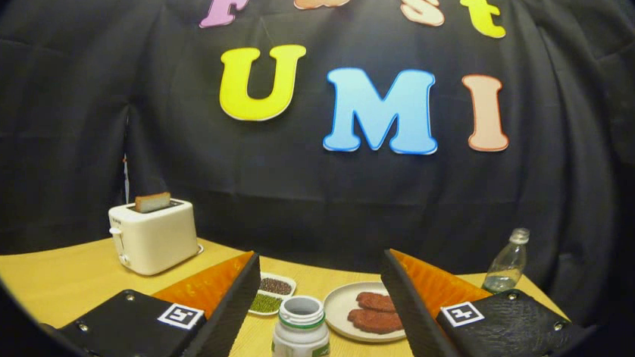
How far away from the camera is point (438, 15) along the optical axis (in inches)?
23.79

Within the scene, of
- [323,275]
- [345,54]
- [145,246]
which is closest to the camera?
[145,246]

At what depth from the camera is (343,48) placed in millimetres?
663

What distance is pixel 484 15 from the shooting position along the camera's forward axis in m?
0.572

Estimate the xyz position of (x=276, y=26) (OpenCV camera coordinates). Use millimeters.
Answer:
(-146, -591, 693)

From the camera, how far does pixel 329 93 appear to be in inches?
26.92

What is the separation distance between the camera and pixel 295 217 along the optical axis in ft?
2.384

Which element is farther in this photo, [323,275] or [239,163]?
[239,163]

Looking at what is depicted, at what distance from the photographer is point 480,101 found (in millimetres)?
613

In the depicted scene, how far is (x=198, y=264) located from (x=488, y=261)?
86.4 centimetres

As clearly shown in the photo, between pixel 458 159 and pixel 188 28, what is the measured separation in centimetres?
115.0

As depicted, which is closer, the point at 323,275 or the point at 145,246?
the point at 145,246

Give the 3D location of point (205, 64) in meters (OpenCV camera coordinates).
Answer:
(-0.405, -0.456, 0.735)

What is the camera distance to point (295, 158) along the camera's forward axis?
0.713 meters

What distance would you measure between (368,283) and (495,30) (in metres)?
1.022

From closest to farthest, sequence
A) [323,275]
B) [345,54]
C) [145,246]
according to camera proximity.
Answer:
1. [145,246]
2. [323,275]
3. [345,54]

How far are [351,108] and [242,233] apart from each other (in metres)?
0.552

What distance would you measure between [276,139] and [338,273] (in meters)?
0.455

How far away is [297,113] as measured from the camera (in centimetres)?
70.1

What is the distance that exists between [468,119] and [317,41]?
0.549 m

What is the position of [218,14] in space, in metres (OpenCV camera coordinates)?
(-0.403, -0.738, 0.720)

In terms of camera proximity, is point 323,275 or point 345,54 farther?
point 345,54

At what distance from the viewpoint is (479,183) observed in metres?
0.636
